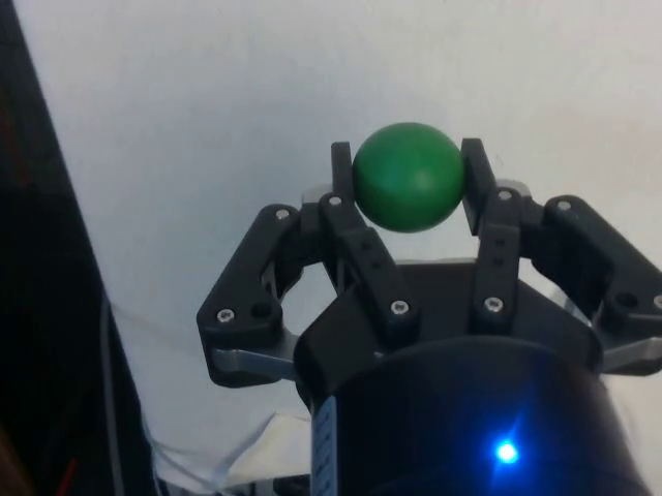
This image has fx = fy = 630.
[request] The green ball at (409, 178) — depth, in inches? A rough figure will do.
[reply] It's 8 in away.
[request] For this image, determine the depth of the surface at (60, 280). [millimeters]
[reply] About 1314 mm.
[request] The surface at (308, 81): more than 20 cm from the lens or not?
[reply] Yes.
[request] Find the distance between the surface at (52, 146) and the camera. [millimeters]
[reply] 1358 mm from the camera.
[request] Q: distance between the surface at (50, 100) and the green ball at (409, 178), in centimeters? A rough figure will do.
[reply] I get 32 cm.
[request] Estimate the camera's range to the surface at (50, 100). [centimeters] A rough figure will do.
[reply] About 43 cm.
